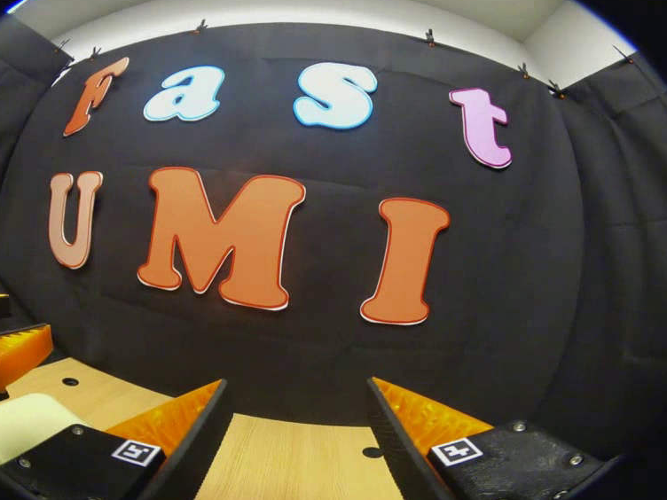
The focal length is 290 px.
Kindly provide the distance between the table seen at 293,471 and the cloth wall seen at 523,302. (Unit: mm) 680mm.
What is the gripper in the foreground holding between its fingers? Nothing
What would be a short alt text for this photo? Cut-out letters on a dark backdrop
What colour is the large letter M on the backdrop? The letter M is orange.
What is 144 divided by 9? 16
